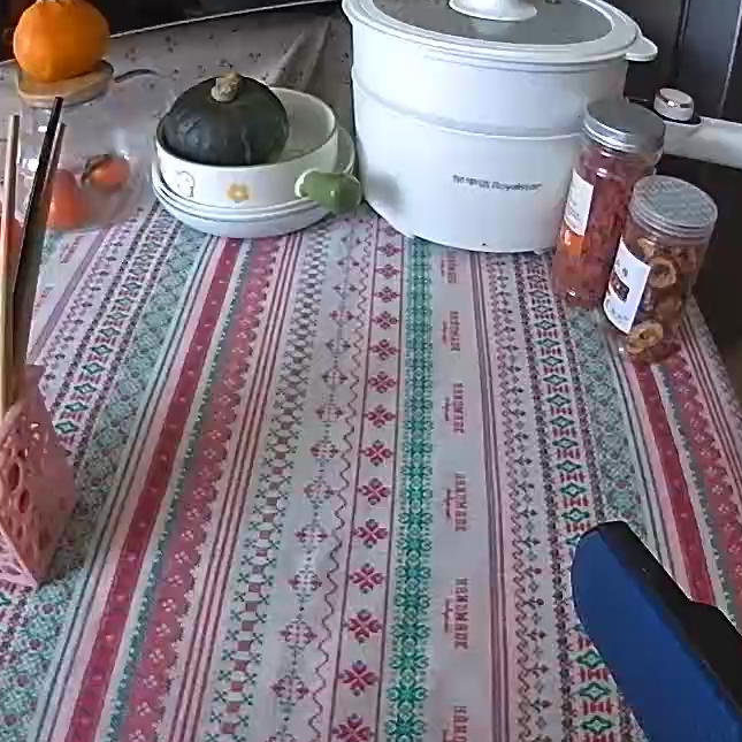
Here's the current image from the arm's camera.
Q: Measure the width of the green squash from the image. (in millimeters)
A: 100
Q: Guess how far the holder at (10, 503) is from the lens. (in millimeters)
A: 317
Q: What depth would a depth sensor at the camera report for the green squash? (in millimeters)
A: 531
Q: Give me the depth of the white electric pot at (471, 88). (in millimeters)
A: 439
Q: Between the holder at (10, 503) and the green squash at (228, 123), what's the distance? (in millimeters)
A: 335
